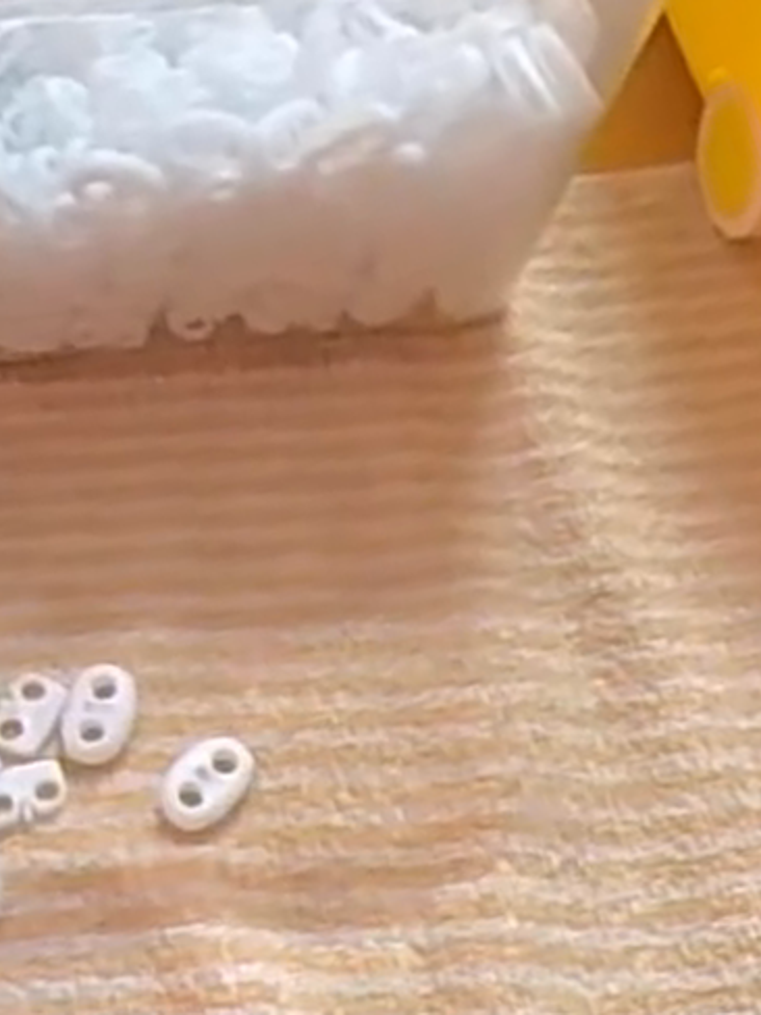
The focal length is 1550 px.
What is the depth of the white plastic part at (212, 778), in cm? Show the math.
Endpoints: (166, 822), (244, 744)
Physical size ≈ 2.4 cm
Apparent size = sqrt((244 - 166)^2 + (822 - 744)^2) = 110 px
Distance = focal length * physical size / apparent size = 1550 * 2.4 / 110 = 33.8 cm
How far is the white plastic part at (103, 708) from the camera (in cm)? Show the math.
Endpoints: (98, 663), (98, 765)
Physical size ≈ 2.2 cm
Apparent size = 765 - 663 = 102 px
Distance = focal length * physical size / apparent size = 1550 * 2.2 / 102 = 33.4 cm
